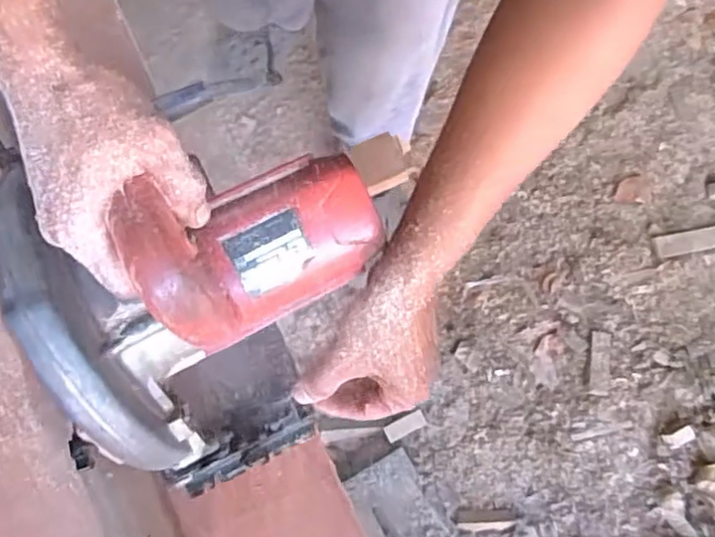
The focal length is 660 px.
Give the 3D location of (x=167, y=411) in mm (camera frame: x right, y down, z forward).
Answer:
(-126, 94, 437)

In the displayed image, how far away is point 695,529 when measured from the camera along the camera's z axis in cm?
111.0

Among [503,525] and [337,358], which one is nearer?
[337,358]

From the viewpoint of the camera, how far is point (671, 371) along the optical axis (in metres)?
1.195

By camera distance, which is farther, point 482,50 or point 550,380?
point 550,380

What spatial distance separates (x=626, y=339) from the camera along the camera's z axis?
47.82 inches

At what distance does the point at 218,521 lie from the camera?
0.506 m

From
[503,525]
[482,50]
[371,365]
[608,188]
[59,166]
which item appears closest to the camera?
[59,166]

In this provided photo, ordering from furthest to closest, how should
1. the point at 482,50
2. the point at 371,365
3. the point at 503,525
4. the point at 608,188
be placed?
the point at 608,188, the point at 503,525, the point at 371,365, the point at 482,50

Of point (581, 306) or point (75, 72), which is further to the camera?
point (581, 306)

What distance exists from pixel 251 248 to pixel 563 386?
3.071 feet

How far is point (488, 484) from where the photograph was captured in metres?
1.168

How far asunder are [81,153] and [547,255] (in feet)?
3.431

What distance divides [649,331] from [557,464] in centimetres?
30.1

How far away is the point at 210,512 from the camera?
0.507m

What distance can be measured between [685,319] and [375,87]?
2.686 feet

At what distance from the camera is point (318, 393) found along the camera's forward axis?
481mm

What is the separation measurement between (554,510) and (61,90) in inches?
43.05

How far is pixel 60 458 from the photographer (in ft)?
1.699

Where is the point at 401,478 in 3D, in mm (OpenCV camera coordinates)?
(77, 367, 1152)

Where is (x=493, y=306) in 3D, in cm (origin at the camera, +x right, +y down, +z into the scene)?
(25.5, 7.2, 122.8)

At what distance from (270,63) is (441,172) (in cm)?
103.9

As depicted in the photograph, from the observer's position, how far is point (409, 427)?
3.857 feet
